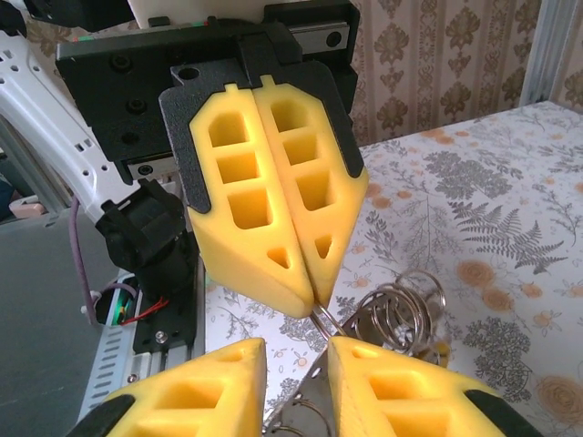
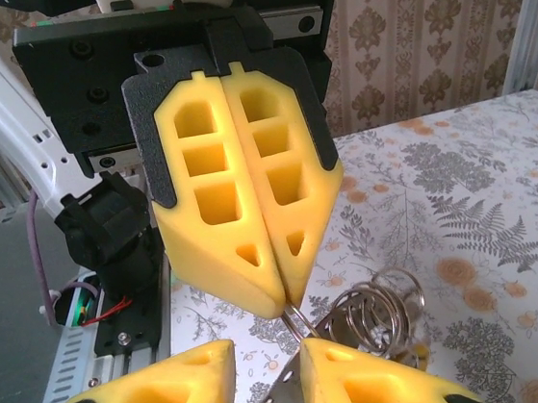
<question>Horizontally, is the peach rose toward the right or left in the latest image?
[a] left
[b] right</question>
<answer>[b]</answer>
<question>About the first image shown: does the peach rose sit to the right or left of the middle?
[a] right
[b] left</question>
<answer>[a]</answer>
